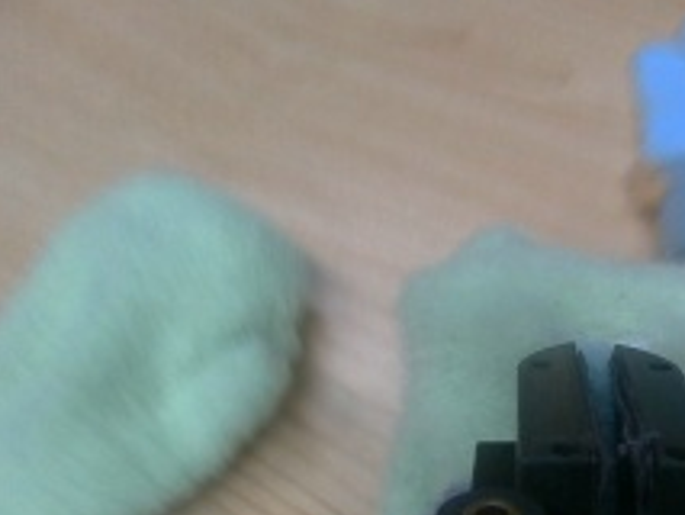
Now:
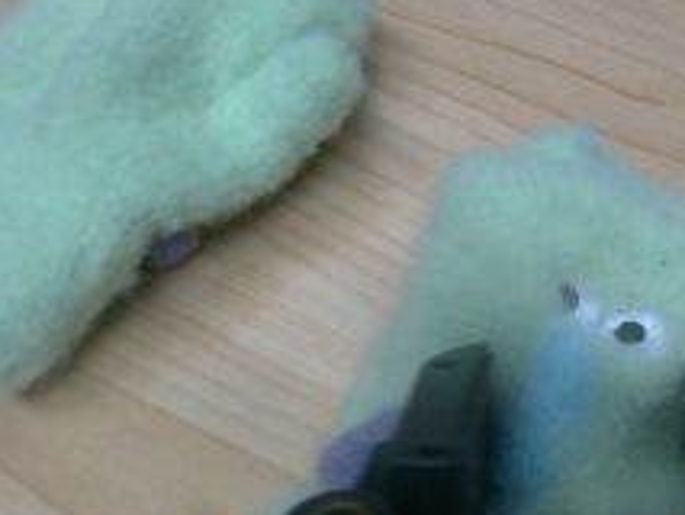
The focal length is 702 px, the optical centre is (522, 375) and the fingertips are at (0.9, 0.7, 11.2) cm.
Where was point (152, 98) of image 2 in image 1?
[112, 408]
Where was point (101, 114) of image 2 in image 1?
[69, 428]
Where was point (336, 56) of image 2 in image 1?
[263, 359]
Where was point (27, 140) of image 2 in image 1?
[7, 454]
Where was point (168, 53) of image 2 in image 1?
[125, 363]
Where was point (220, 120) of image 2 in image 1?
[170, 421]
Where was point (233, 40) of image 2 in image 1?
[180, 342]
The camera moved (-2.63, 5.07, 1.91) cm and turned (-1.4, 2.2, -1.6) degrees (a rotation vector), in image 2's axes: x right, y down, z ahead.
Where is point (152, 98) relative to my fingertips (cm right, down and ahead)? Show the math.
In image 1: (112, 408)
Lens distortion: small
With the camera's turn undone = (112, 408) rotated by (1.4, -2.2, 1.6) degrees = (75, 379)
Parallax in y = 379 - 98 = 281 px
Pixels from centre = 379 - 375 = 4 px
Depth = (focal length × move down - pixels from centre × move ahead) / parallax = (702 × 5.07 - 4 × 1.91) / 281 = (3559.14 - 7.64) / 281 = 3551.5 / 281 = 12.6 cm
Right of the camera = (x - centre x) × depth / focal length = (152 - 522) × 12.6 / 702 = -6.6 cm
Down from the camera = (y - centre y) × depth / focal length = (98 - 375) × 12.6 / 702 = -5.0 cm
Offset = (right, down, depth) - fingertips = (-6.6, -5.0, 12.6) - (0.9, 0.7, 11.2) = (-7.5, -5.7, 1.4) cm
Would the fingertips close on that exact spot? no
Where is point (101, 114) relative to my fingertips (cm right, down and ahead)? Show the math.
In image 1: (69, 428)
Lens distortion: small
With the camera's turn undone = (69, 428) rotated by (1.4, -2.2, 1.6) degrees = (29, 399)
Parallax in y = 399 - 114 = 285 px
Pixels from centre = 399 - 375 = 24 px
Depth = (focal length × move down - pixels from centre × move ahead) / parallax = (702 × 5.07 - 24 × 1.91) / 285 = (3559.14 - 45.84) / 285 = 3513.3 / 285 = 12.3 cm
Right of the camera = (x - centre x) × depth / focal length = (101 - 522) × 12.3 / 702 = -7.4 cm
Down from the camera = (y - centre y) × depth / focal length = (114 - 375) × 12.3 / 702 = -4.6 cm
Offset = (right, down, depth) - fingertips = (-7.4, -4.6, 12.3) - (0.9, 0.7, 11.2) = (-8.3, -5.3, 1.1) cm
Would the fingertips close on that exact spot? no
